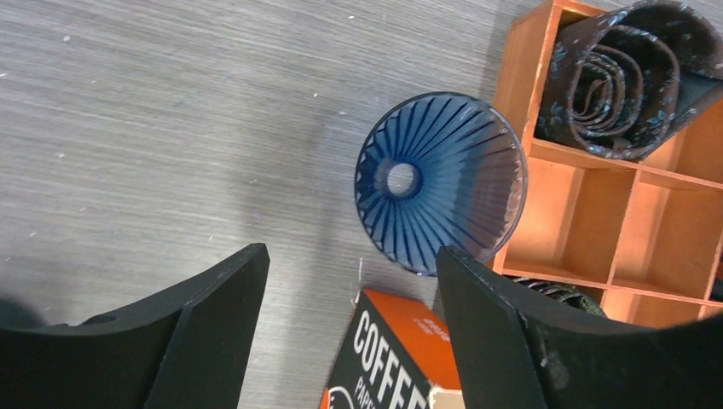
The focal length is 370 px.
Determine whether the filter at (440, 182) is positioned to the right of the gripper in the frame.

yes

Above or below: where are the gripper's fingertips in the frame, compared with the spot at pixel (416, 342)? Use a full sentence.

The gripper's fingertips appear above the spot at pixel (416, 342) in the frame.

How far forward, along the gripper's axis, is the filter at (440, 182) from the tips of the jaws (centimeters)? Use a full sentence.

The filter at (440, 182) lies ahead of the gripper tips, along the gripper axis, by 8.9 cm.

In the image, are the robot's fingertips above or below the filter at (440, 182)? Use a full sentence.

In the image, the robot's fingertips are below the filter at (440, 182).

